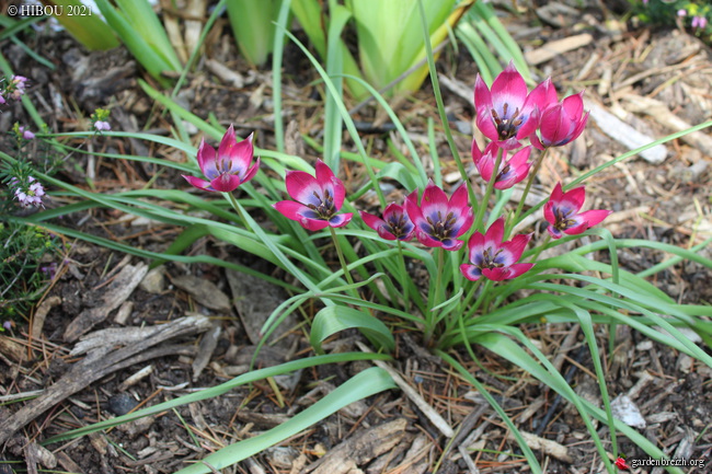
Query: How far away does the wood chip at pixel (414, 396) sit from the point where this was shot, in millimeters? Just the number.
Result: 556
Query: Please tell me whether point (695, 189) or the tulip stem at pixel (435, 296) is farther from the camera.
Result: point (695, 189)
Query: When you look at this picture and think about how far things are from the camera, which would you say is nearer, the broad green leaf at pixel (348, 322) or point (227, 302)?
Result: broad green leaf at pixel (348, 322)
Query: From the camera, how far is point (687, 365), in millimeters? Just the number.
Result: 586
